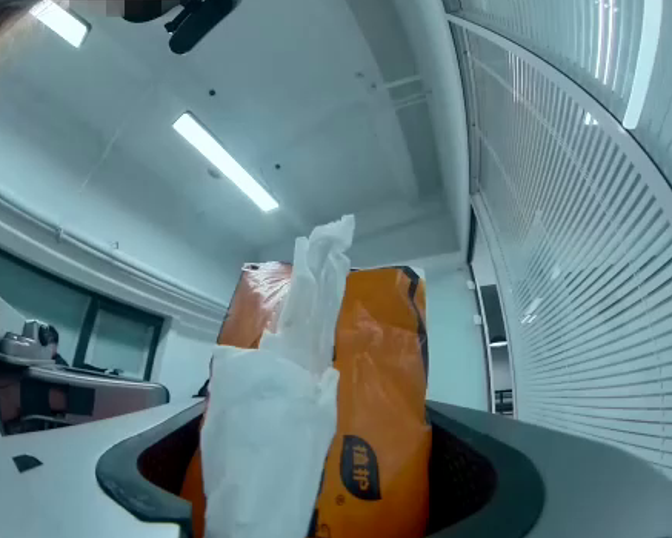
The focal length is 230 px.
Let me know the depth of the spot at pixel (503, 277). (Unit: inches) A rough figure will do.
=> 45 in
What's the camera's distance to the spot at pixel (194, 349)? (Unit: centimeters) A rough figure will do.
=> 267 cm
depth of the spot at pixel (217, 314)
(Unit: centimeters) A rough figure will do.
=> 299 cm
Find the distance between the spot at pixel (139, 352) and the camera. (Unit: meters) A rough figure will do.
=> 2.18 m
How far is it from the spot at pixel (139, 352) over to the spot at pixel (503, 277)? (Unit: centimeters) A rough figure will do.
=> 363 cm
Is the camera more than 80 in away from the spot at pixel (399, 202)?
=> yep
